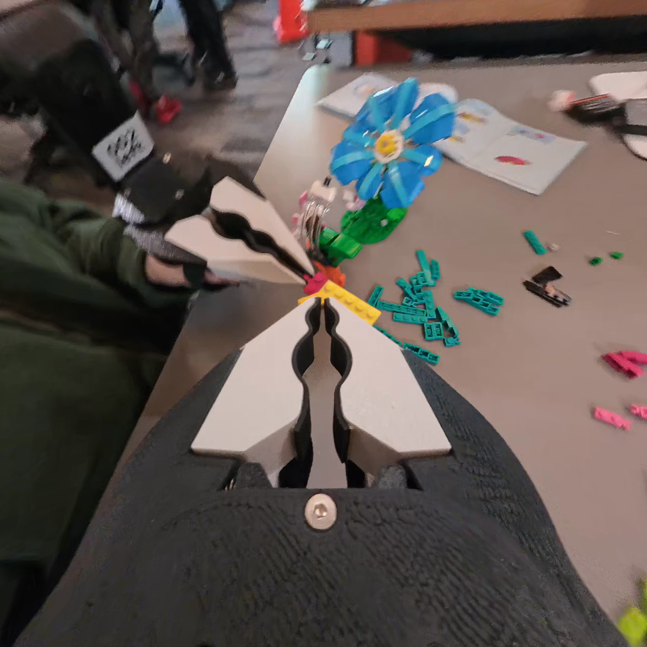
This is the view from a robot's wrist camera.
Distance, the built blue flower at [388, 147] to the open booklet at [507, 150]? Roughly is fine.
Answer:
Around 0.22 meters
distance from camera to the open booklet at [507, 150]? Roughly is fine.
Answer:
Around 0.37 meters
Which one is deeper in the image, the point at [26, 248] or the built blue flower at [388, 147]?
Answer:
The built blue flower at [388, 147]
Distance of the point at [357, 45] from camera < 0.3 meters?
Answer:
Nope
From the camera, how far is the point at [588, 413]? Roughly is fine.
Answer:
Around 0.21 meters
